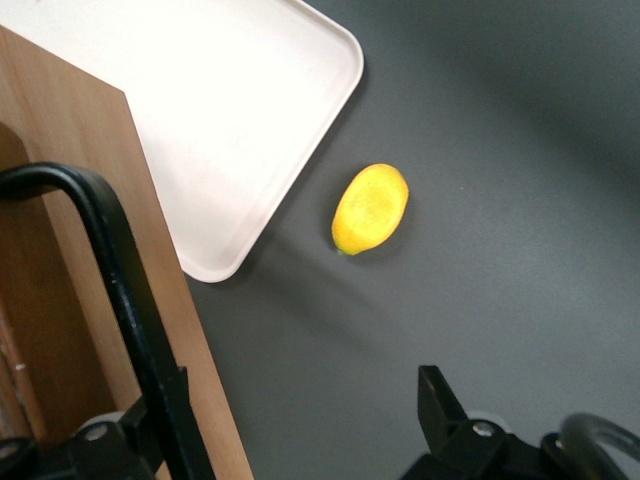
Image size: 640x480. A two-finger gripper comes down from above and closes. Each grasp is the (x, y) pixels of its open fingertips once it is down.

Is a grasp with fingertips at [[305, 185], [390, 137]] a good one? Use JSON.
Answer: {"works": false, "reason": "misses"}

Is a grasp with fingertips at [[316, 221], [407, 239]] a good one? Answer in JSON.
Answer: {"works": true}

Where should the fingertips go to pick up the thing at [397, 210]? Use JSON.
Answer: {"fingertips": [[331, 194], [407, 226]]}

